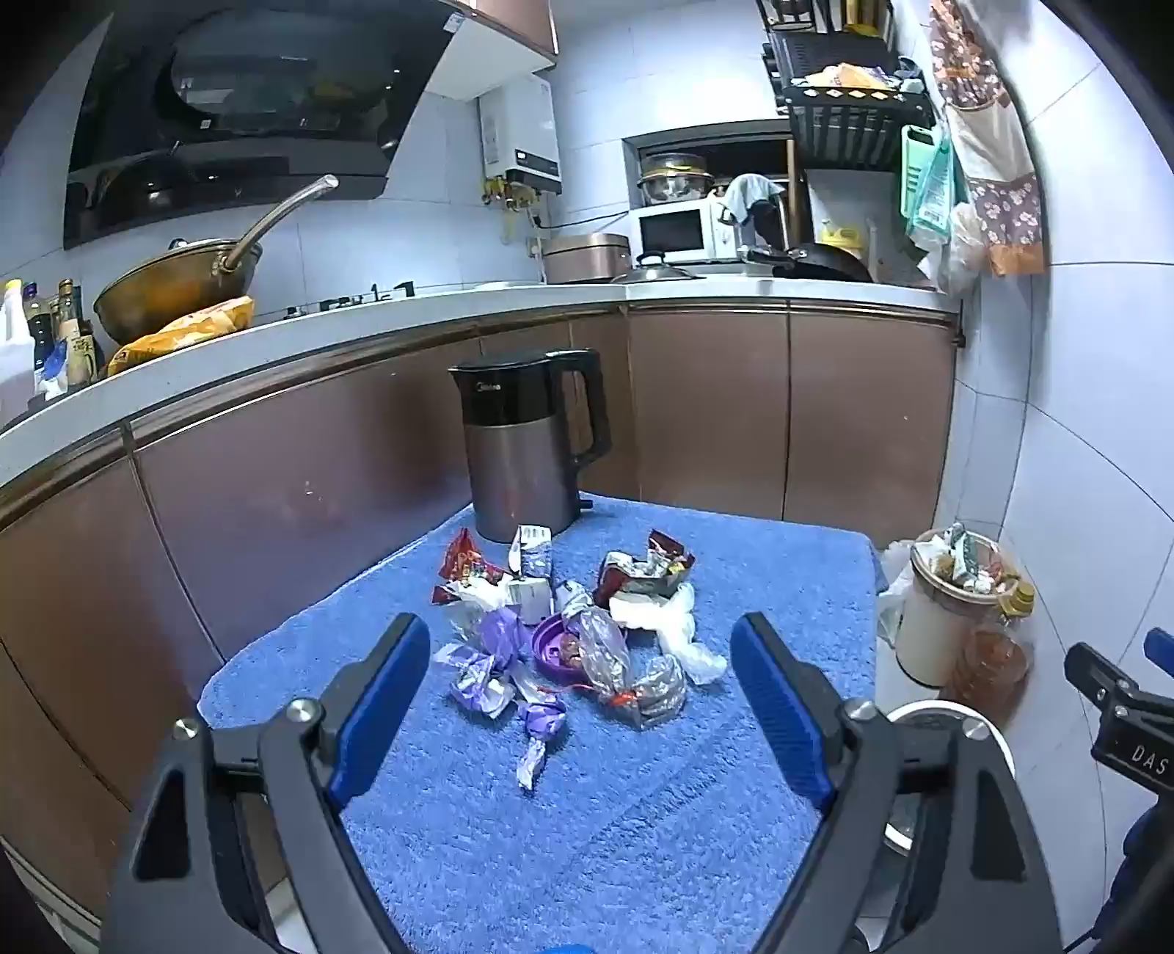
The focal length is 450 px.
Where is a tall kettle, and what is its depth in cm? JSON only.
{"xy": [523, 468], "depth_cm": 57.4}
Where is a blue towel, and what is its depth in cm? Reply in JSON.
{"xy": [670, 836], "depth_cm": 21.8}
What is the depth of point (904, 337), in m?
0.839
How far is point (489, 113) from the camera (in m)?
1.195
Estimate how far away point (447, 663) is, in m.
0.335
